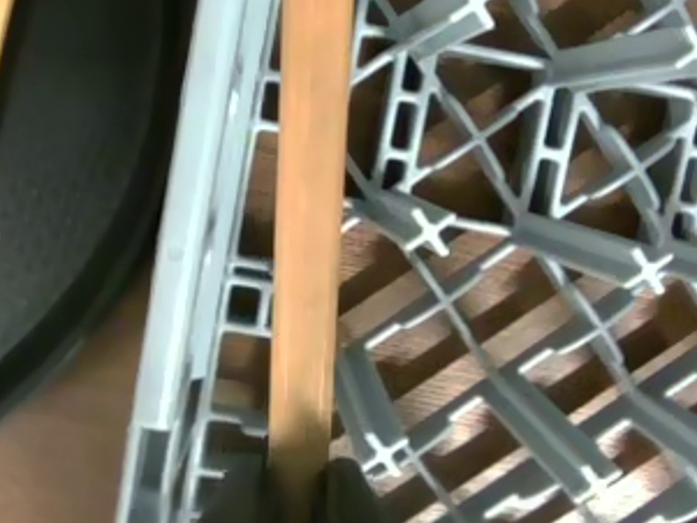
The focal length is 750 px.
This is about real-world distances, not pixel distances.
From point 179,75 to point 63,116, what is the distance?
0.138 feet

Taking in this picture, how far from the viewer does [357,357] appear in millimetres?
241

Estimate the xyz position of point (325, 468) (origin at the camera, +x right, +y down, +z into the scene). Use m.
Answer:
(-0.003, 0.025, 0.091)

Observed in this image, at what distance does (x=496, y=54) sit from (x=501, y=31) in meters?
0.011

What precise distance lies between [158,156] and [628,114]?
16.0cm

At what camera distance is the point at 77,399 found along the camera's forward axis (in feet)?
0.868

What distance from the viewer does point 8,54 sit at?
240 millimetres

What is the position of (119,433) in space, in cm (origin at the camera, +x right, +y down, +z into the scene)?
(-8.3, 6.2, 26.9)

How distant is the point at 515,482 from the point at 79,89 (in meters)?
0.205

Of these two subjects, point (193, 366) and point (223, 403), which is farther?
point (223, 403)

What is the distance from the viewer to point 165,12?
0.244 meters

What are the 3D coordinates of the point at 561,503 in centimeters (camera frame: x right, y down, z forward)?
(7.9, 9.0, 29.1)

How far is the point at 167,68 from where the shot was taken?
24.7 centimetres

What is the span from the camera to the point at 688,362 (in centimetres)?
27.7

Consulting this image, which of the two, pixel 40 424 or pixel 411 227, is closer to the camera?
pixel 411 227

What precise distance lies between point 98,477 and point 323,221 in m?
0.221

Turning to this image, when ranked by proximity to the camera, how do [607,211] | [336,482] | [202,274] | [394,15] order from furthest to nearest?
1. [607,211]
2. [394,15]
3. [202,274]
4. [336,482]

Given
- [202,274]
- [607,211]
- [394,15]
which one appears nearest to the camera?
[202,274]

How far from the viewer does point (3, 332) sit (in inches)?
10.08

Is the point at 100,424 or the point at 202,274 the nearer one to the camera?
the point at 202,274

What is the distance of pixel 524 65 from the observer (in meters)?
0.245

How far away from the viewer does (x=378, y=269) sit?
266 millimetres

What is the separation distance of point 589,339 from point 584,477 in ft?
0.242
